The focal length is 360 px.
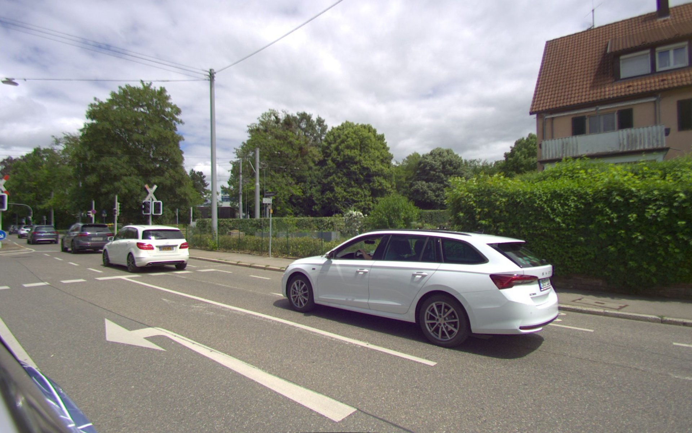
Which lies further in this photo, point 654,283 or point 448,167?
point 448,167

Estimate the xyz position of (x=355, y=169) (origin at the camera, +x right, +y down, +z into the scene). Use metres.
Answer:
(2.03, -6.17, 49.98)

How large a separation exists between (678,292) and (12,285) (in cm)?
1537

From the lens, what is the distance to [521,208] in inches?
354

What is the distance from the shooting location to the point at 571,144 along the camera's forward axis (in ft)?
50.9

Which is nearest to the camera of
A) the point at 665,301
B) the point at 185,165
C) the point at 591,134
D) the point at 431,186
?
the point at 665,301

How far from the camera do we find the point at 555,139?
15925 millimetres

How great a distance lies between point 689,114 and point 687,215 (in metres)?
11.7

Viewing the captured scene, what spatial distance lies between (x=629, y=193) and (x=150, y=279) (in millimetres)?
12093

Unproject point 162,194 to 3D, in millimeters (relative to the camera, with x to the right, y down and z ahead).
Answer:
(-20730, -2351, 41844)

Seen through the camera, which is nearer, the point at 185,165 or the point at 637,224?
the point at 637,224

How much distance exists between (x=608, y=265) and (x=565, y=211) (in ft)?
4.63

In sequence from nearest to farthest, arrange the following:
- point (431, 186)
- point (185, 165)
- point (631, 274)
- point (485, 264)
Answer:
point (485, 264) → point (631, 274) → point (185, 165) → point (431, 186)

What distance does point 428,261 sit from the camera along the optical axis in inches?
186

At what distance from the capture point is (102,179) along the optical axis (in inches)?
1541

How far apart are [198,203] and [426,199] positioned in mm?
39758

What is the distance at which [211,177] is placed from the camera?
20.2 meters

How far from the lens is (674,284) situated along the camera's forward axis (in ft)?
24.5

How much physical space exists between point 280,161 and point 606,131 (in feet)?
126

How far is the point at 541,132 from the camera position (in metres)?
18.5

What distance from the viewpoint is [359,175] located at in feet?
174

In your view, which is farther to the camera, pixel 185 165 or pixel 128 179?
pixel 185 165

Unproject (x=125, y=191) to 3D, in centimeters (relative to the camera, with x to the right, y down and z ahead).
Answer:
(-2272, -245, 3805)
